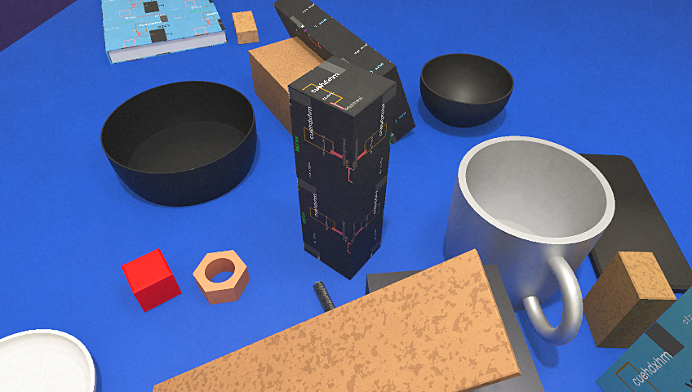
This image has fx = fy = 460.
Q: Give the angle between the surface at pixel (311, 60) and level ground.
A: About 0 deg
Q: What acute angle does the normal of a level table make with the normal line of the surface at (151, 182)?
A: About 88 deg
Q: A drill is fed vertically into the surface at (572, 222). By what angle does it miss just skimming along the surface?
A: About 3 deg
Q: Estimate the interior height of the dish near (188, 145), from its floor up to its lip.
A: About 1.6 inches
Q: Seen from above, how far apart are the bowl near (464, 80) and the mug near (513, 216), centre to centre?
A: About 7.1 inches
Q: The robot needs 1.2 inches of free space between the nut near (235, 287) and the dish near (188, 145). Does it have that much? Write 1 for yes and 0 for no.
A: 1
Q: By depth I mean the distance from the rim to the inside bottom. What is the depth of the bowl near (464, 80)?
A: About 1.7 inches
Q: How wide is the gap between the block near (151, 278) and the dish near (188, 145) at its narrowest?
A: About 2.2 inches
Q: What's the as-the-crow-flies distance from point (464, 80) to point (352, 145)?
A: About 11.2 inches
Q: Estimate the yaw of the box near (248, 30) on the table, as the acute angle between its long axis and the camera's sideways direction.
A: About 74 deg
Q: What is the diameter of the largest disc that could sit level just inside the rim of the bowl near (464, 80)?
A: About 3.3 inches
